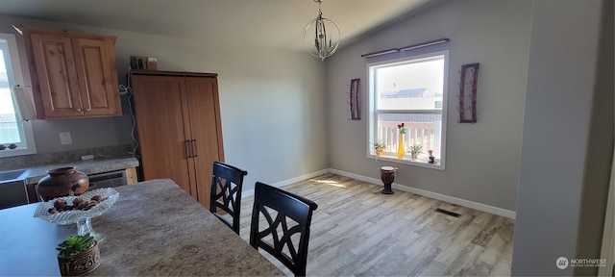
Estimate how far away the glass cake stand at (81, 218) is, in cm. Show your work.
Endpoints: (34, 211), (105, 239)
Physical size ≈ 32.2 cm
Size in the image = sqrt((105 - 34)^2 + (239 - 211)^2) = 76 px
Focal length ≈ 260 px
Distance from the camera = focal length * physical size / size in the image = 260 * 32.2 / 76 = 110.2 cm
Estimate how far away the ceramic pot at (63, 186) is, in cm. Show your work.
Endpoints: (36, 189), (88, 178)
Physical size ≈ 26.9 cm
Size in the image = sqrt((88 - 36)^2 + (189 - 178)^2) = 53 px
Distance from the camera = focal length * physical size / size in the image = 260 * 26.9 / 53 = 132.0 cm
